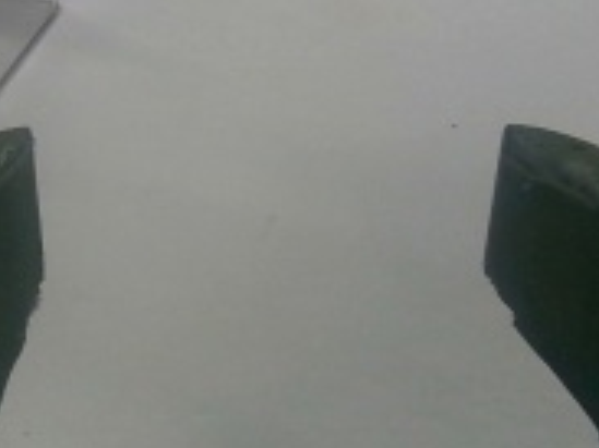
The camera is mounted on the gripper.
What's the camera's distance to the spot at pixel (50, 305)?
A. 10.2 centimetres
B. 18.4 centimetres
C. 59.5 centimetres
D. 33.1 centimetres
B.

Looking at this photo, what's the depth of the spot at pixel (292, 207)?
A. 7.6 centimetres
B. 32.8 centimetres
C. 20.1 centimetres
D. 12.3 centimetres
C.

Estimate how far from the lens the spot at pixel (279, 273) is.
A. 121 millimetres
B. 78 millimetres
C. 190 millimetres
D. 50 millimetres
C.

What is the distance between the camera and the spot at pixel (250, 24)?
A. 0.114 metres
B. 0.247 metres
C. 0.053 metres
B.

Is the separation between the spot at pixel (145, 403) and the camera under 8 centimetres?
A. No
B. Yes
A.

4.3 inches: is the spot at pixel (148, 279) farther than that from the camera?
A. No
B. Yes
B.

